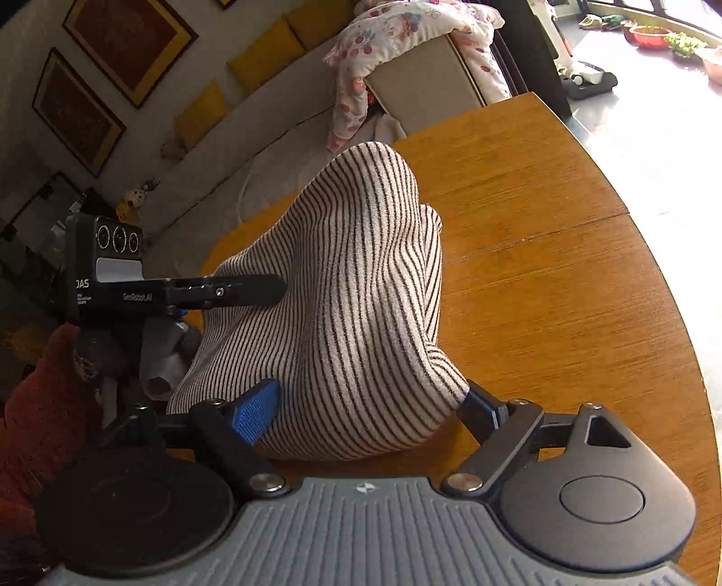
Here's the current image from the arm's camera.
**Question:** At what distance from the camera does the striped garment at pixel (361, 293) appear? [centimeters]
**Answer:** 13.0 cm

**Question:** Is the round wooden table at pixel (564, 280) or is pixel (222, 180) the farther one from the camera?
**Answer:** Pixel (222, 180)

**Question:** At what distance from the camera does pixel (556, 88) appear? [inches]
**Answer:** 39.2 in

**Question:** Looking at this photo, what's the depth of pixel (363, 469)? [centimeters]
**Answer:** 15.6 cm

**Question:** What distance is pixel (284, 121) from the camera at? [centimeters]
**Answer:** 140.4 cm

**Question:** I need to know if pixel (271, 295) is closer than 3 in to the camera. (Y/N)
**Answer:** N

